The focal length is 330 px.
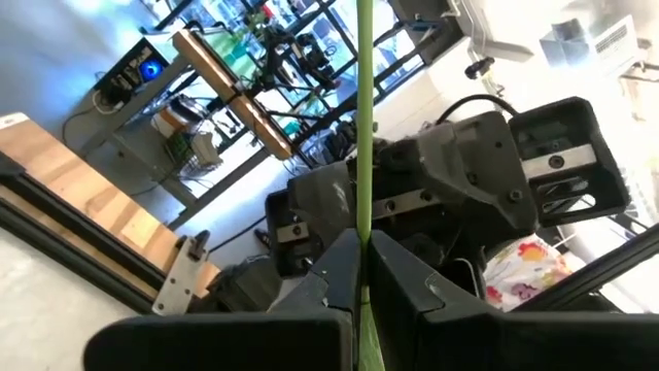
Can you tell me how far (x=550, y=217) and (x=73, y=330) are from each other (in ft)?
1.618

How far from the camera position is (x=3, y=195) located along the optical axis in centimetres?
40.6

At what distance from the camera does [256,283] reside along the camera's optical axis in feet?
1.613

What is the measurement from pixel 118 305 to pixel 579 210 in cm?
52.7

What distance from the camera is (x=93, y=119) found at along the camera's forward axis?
1.905 m

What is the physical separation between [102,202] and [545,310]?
0.754 metres

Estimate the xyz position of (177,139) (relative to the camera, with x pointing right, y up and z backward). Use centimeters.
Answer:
(-87.8, 27.7, -187.7)

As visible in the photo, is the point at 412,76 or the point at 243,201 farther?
the point at 412,76

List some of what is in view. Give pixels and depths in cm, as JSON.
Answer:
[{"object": "thin green stem", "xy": [362, 124], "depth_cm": 10.0}]

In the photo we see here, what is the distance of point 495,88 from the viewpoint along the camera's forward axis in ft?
15.204

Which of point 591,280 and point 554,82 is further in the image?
point 554,82

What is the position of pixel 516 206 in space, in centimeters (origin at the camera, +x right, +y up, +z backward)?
(8.4, -0.8, -15.2)

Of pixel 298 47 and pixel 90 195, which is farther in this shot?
pixel 298 47

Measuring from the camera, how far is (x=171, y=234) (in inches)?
24.64

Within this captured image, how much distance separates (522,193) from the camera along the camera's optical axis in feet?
0.500

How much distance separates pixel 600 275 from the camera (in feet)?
1.765

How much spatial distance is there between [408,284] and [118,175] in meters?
2.076

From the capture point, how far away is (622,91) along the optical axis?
3060 millimetres
